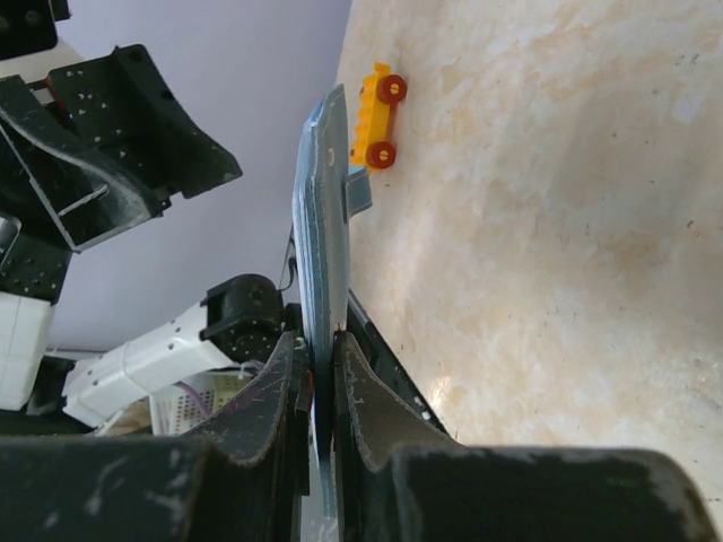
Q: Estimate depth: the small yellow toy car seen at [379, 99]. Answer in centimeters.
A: 48.7
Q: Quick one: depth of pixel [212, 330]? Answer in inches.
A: 19.2
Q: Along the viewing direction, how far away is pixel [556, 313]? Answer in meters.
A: 0.282
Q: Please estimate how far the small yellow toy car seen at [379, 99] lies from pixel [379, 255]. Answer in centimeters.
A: 15.6
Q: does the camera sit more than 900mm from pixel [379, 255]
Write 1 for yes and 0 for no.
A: 0
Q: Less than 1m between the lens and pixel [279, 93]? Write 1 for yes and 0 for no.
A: 1
